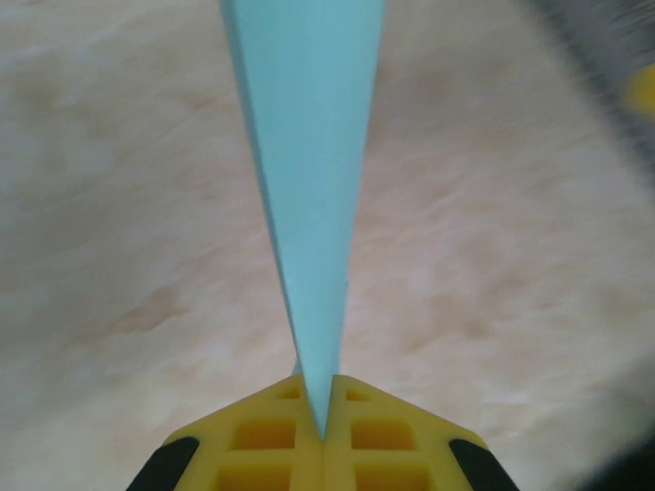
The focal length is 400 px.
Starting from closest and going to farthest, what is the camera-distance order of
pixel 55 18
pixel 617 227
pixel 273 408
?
pixel 273 408, pixel 55 18, pixel 617 227

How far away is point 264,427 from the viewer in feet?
0.234

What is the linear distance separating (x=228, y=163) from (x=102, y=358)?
190 mm

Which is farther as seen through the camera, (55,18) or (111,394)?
(55,18)

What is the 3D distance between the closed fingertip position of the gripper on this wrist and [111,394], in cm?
24.9

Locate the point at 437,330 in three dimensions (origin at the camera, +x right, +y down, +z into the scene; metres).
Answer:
(0.106, 0.074, 0.364)

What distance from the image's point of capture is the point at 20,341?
0.912 feet

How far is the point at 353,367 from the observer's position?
333 millimetres

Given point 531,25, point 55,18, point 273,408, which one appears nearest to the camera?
point 273,408

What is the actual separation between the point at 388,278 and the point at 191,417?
7.80 inches

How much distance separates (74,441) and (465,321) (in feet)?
1.065

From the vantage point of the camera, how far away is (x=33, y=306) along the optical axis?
287 millimetres

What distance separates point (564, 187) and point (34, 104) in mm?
545

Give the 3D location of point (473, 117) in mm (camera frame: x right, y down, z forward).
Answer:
(177, -153, 466)

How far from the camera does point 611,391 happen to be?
391 millimetres

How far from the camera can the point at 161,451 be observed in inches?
2.38

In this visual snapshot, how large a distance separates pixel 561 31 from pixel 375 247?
0.471 meters

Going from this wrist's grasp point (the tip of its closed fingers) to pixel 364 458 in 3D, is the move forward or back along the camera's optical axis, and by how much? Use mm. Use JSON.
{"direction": "back", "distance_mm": 35}

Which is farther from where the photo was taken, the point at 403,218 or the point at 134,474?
the point at 403,218

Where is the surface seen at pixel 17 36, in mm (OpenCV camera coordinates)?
(-268, -188, 352)

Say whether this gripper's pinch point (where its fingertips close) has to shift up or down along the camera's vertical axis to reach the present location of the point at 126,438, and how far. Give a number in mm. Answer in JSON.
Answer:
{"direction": "down", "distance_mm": 97}

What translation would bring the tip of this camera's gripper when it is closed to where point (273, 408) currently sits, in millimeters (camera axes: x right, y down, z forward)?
(-9, -5, -20)

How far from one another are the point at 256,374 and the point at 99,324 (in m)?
0.122

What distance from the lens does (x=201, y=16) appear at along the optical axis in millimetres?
411

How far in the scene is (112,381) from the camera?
285mm

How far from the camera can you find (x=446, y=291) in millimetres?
380
